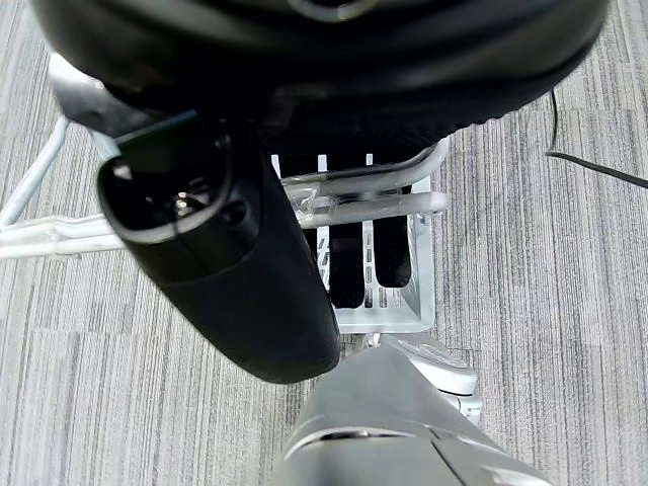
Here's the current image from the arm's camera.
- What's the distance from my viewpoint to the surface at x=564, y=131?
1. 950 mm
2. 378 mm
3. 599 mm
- 3.
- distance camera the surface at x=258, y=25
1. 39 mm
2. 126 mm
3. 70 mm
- 1.
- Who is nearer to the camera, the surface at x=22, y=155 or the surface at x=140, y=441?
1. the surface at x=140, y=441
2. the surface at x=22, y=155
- 1.
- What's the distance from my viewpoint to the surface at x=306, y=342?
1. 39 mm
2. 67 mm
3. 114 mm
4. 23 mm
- 2.
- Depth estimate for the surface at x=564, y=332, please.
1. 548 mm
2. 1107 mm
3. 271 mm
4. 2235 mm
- 1.
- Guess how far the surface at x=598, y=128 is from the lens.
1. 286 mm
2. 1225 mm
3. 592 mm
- 3.
